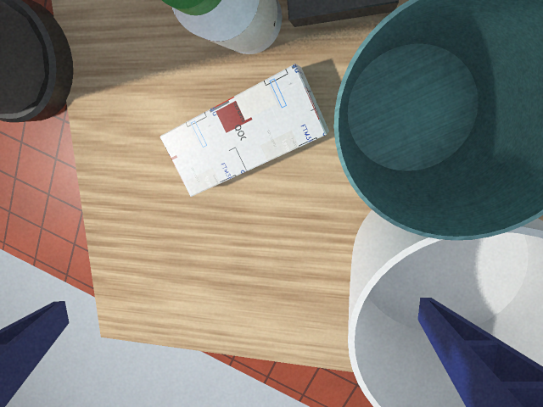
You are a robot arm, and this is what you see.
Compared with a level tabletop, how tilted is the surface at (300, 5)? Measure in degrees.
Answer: 0
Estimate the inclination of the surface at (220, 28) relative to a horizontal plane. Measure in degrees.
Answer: 67
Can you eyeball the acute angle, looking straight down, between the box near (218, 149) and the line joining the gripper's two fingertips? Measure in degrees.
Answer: 25
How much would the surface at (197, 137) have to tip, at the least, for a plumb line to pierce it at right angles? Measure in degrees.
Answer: 0
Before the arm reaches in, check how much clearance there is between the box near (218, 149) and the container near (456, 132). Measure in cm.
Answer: 1.2
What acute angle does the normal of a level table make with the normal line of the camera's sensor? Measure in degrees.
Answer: 20
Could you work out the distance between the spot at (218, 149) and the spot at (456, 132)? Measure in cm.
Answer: 14.9
